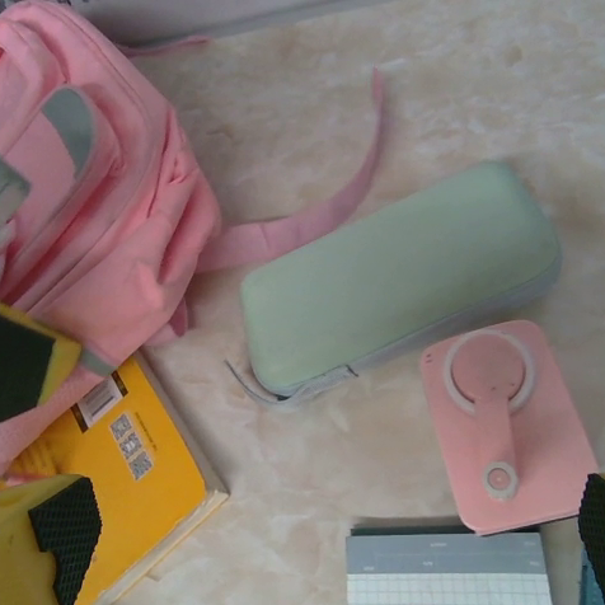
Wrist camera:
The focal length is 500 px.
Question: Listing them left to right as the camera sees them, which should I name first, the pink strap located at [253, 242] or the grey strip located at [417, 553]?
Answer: the pink strap

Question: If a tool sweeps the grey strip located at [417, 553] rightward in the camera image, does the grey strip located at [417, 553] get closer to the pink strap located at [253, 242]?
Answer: no

